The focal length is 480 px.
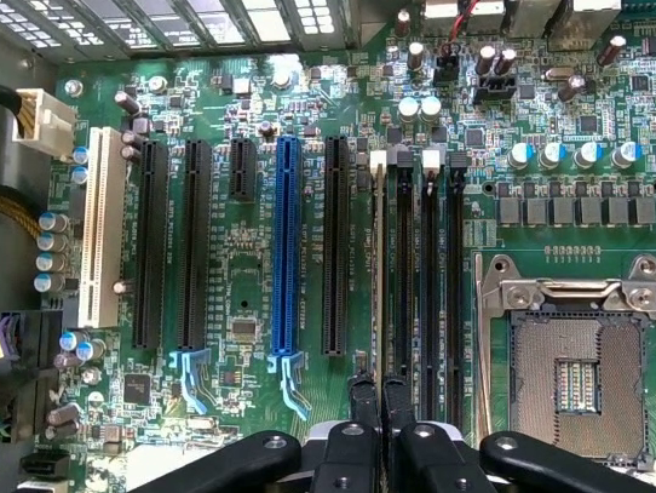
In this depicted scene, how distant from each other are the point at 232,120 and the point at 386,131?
69 millimetres

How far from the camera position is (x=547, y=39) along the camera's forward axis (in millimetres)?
197

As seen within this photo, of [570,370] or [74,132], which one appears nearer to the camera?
[570,370]

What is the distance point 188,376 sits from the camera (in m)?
0.191

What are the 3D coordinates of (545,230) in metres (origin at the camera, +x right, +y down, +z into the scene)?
(0.088, -0.006, 0.190)

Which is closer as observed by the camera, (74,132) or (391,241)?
(391,241)

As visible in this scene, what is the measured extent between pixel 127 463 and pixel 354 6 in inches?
8.18

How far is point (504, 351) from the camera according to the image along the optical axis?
0.611ft

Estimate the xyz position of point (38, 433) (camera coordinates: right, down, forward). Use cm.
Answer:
(-12.4, 8.0, 20.2)

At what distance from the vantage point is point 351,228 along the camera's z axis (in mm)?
202

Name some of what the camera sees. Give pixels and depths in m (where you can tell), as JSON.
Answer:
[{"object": "ram", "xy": [379, 267]}, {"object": "green motherboard", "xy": [242, 279], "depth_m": 0.207}, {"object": "open processor socket", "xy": [576, 382], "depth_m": 0.181}]

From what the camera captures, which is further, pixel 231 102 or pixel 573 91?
pixel 231 102

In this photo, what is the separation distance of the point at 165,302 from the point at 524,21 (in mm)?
190

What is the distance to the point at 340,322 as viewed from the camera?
0.193 meters

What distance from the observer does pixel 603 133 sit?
0.192 metres

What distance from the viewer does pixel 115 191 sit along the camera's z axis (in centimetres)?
21.1

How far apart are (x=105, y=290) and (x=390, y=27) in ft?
0.549

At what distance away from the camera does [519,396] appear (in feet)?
0.600
